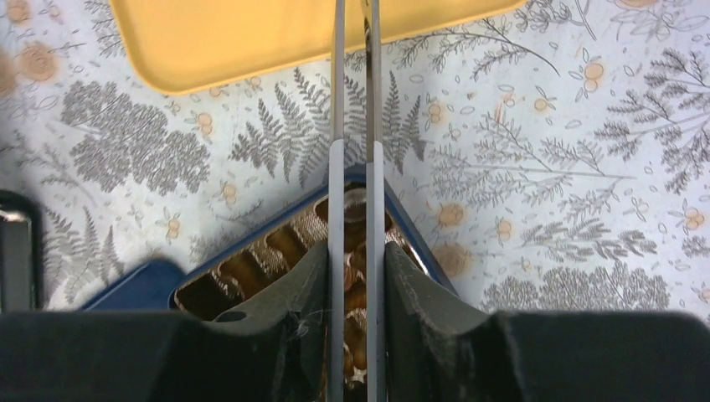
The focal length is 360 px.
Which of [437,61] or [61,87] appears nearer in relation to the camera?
[437,61]

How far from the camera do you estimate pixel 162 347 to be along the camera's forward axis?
0.032m

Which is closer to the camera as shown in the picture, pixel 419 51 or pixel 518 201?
pixel 419 51

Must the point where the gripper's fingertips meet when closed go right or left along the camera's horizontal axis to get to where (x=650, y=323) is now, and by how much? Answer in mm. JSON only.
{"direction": "right", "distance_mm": 27}

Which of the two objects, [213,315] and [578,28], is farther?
[213,315]

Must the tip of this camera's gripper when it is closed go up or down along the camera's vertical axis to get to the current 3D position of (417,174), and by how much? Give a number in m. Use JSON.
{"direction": "up", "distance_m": 0.043}

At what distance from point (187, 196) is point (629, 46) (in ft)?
1.178

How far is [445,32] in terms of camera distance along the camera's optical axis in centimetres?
26.3

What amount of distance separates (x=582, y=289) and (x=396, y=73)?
23.4 cm

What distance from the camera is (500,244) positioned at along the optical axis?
297 millimetres

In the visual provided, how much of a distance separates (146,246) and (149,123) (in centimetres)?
10.8

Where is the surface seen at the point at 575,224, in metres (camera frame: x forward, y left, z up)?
(0.288, -0.174, -0.015)

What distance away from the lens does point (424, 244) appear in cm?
29.6

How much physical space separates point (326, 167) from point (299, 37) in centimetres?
9.9

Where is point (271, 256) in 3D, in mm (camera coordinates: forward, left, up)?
(300, 72, -43)

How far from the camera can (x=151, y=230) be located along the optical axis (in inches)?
12.43

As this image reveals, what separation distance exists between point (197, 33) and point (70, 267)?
9.57 inches

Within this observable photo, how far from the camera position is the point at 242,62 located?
275 mm

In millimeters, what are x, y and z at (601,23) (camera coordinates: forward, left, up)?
(255, -173, 129)

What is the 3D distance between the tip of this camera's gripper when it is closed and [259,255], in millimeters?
183

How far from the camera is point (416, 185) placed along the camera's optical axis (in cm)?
29.0

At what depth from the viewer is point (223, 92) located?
284 millimetres

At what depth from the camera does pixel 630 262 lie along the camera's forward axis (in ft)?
0.958

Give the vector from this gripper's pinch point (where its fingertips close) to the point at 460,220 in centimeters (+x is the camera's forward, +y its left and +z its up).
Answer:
(14.5, -8.3, 0.6)

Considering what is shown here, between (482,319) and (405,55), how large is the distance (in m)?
0.238
